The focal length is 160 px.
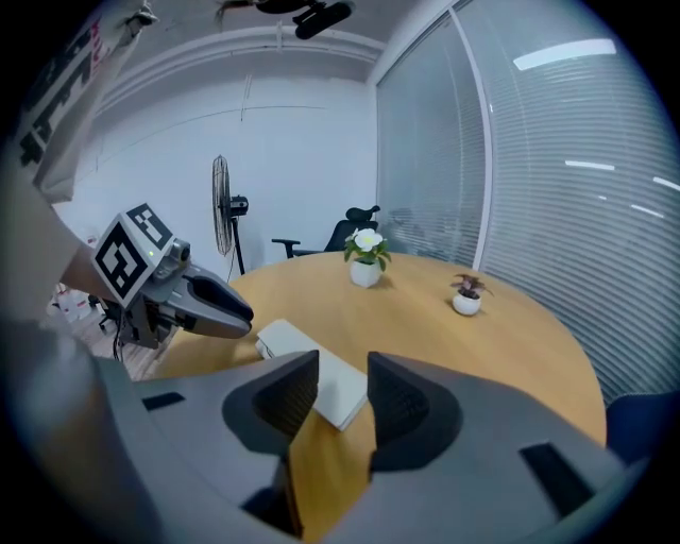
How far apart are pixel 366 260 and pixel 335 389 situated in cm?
30.0

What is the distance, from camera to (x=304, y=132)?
127.1cm

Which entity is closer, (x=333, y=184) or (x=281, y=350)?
(x=281, y=350)

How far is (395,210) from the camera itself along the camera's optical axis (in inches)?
48.44

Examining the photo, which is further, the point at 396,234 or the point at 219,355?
the point at 396,234

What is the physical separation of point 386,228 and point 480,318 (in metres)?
1.24

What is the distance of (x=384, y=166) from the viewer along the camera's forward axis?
1.28 meters

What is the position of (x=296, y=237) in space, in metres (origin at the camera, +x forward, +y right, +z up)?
(1.584, -0.479, 0.360)

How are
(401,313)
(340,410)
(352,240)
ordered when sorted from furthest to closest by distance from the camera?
(352,240) > (401,313) > (340,410)

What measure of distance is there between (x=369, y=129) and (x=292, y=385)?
77.80 inches

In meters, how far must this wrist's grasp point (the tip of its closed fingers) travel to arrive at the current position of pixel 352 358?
0.12

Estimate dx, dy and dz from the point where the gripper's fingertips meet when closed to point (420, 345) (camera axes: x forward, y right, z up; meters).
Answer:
(0.122, 0.129, -0.064)

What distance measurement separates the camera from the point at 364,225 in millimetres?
1215

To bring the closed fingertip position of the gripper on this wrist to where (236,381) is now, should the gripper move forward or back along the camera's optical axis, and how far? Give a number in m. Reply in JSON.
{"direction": "back", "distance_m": 0.058}

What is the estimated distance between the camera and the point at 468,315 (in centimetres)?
29.1

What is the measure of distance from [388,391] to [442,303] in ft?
1.14

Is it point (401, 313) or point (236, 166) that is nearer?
point (401, 313)

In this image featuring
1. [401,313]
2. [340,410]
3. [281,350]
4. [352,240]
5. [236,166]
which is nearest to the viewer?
[340,410]

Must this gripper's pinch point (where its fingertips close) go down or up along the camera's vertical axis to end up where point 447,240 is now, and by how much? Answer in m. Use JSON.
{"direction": "up", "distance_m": 0.231}

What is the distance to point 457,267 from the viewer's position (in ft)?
2.11

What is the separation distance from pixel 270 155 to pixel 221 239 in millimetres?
945

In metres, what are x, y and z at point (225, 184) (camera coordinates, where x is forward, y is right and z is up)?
(0.967, -0.898, 0.674)

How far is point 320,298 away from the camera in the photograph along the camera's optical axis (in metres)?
0.37

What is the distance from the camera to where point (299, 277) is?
0.49 meters

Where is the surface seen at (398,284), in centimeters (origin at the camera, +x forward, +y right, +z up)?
(45.6, 16.3, -3.4)

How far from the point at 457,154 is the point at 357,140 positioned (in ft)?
3.73

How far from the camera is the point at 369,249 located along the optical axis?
366 millimetres
